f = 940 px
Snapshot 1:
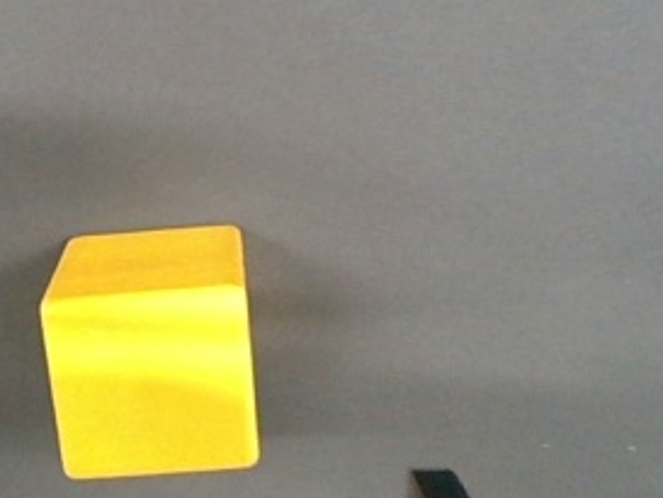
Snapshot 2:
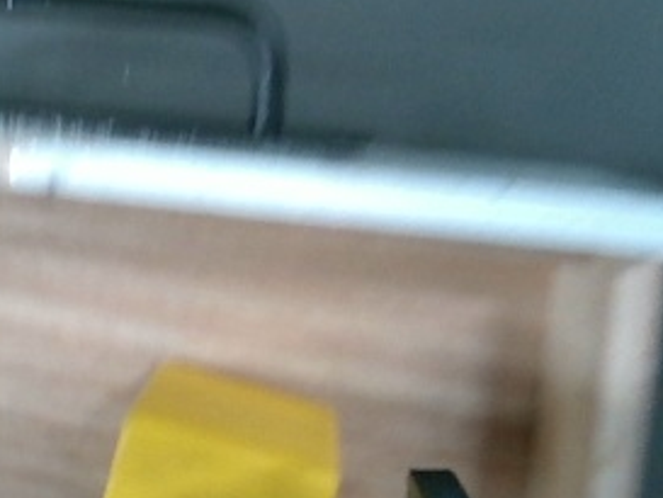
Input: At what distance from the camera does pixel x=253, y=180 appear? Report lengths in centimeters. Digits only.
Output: 17.9
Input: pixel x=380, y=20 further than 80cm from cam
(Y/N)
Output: N
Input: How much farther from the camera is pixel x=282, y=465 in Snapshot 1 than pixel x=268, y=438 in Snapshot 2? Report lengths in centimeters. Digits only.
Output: 8.4
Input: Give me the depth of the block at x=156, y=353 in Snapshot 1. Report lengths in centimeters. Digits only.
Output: 22.6
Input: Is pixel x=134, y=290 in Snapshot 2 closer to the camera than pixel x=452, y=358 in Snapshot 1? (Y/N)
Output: Y
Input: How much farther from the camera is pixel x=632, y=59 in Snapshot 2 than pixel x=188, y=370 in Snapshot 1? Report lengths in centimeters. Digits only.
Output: 12.4
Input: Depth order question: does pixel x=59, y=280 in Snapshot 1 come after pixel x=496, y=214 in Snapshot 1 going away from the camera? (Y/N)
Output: N
